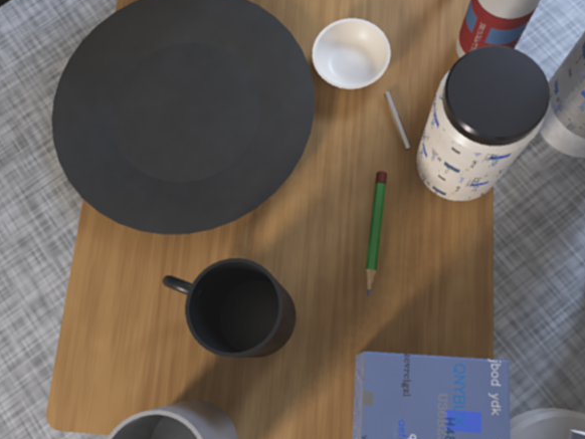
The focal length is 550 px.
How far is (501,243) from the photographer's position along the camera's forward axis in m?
0.51

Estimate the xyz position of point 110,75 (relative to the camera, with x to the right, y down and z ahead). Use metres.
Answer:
(-0.187, -0.148, 0.582)

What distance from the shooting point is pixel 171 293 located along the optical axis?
1.729ft

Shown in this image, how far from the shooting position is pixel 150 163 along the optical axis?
1.829 feet

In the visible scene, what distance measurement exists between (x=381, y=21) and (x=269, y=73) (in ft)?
0.43

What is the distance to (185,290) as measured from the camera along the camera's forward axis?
1.419 ft

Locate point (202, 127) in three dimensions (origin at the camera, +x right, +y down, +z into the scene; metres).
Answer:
(-0.090, -0.093, 0.562)

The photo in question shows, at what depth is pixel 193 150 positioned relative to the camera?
0.56 metres

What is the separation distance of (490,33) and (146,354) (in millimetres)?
427

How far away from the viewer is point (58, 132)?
563mm

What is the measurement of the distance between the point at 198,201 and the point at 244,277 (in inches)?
3.66

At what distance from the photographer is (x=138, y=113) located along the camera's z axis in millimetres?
572

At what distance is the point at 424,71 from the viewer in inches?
21.94

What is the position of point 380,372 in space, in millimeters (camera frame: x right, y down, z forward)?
(36, 63, 225)

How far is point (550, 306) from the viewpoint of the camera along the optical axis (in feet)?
1.60
